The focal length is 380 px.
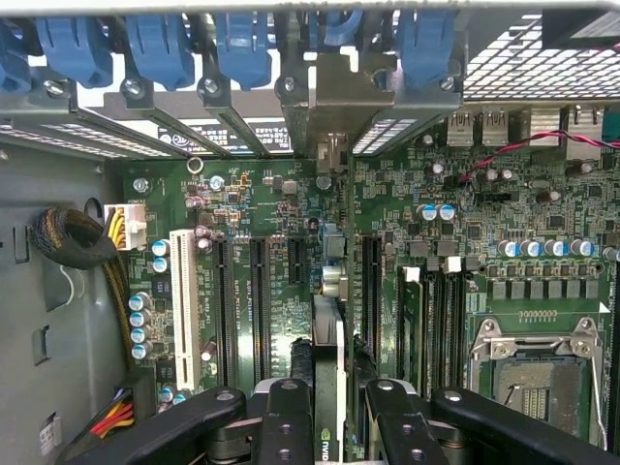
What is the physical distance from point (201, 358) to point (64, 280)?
3.16 inches

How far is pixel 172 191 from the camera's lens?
208mm

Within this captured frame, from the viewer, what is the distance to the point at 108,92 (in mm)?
99

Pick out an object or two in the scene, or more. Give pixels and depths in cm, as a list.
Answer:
- motherboard (282, 233): 21.0 cm
- gpu (328, 388): 12.7 cm
- blue clips (243, 44): 8.4 cm

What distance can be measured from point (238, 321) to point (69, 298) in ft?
0.275

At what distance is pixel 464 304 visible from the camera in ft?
0.696

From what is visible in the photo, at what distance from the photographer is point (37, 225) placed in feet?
0.487

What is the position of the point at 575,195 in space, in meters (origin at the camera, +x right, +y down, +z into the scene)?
(0.148, -0.023, 0.209)

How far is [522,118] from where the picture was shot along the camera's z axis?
0.184 meters

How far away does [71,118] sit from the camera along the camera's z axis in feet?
0.345

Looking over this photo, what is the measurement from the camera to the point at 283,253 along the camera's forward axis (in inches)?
8.32

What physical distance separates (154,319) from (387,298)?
130 millimetres

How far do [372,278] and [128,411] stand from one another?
14.4 centimetres

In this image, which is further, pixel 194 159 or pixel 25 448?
pixel 194 159

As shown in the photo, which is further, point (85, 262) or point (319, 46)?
point (85, 262)

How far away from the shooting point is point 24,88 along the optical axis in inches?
3.75

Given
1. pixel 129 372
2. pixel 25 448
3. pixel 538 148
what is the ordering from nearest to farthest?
pixel 25 448 → pixel 538 148 → pixel 129 372

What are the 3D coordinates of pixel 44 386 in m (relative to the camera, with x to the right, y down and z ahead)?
(-0.110, 0.062, 0.156)
